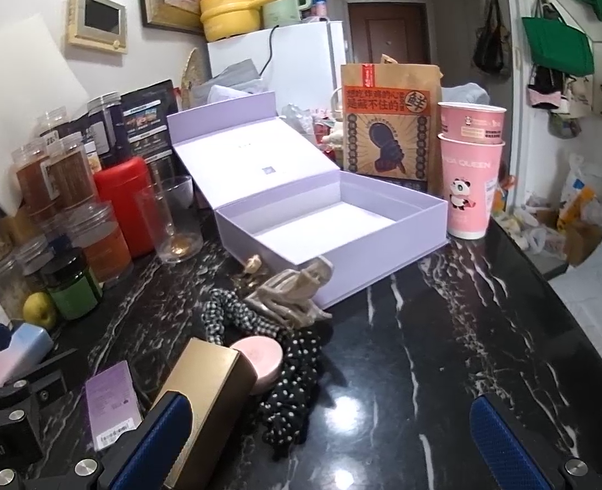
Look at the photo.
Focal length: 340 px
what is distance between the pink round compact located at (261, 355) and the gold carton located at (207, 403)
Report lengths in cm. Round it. 7cm or so.
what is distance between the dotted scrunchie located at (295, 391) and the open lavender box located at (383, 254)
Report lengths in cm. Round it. 18cm or so.
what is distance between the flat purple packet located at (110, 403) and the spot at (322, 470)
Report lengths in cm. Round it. 18cm or so.
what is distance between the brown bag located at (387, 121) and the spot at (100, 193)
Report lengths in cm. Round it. 45cm or so.
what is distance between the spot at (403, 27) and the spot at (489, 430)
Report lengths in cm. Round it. 428cm or so.
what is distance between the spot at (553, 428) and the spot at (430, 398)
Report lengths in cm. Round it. 10cm or so.
